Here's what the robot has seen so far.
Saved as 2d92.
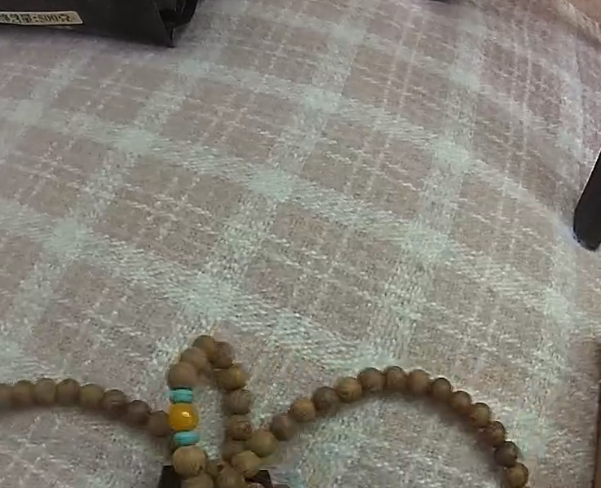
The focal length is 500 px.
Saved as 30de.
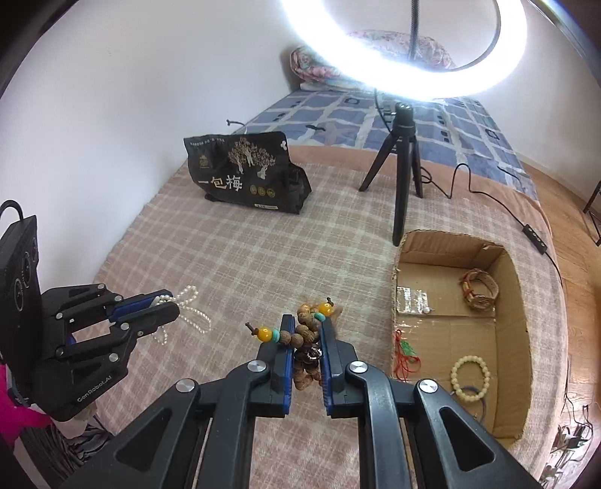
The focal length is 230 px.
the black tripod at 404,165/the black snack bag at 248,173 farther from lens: the black snack bag
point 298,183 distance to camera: 14.3 in
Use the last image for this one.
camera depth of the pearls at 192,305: 12.7 in
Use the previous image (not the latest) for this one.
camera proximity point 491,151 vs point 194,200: point 194,200
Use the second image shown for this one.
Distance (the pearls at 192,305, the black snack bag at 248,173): 9.3 in
